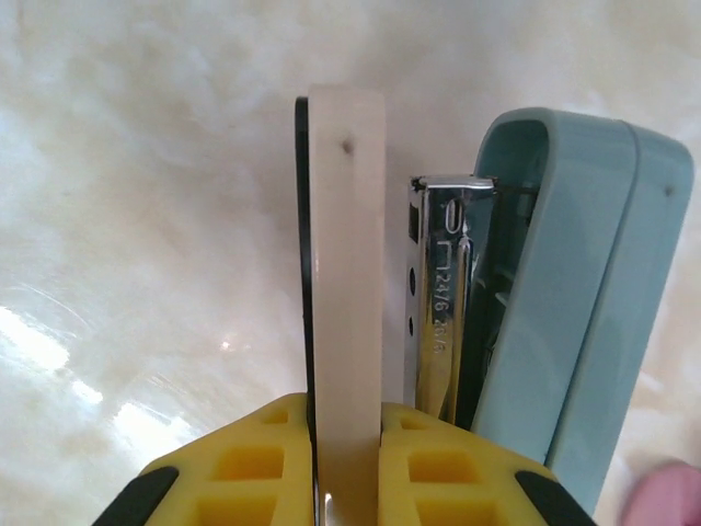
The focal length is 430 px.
how far is it the spot at pixel (x=117, y=81) to the spot at pixel (x=272, y=276)
Report lengths in cm. Digits only. Answer: 6.7
Tell which is farther away: the spot at pixel (x=335, y=282) or the spot at pixel (x=272, y=276). Answer: spot at pixel (x=272, y=276)
I'm checking: the spot at pixel (x=280, y=118) further than 30 cm from the camera? True or false? Answer: False.
Report the depth value at the spot at pixel (x=117, y=81). Report lengths in cm. Digits only. Answer: 11.2
please estimate depth for the spot at pixel (x=426, y=133)
Report lengths in cm. Digits only. Answer: 13.4
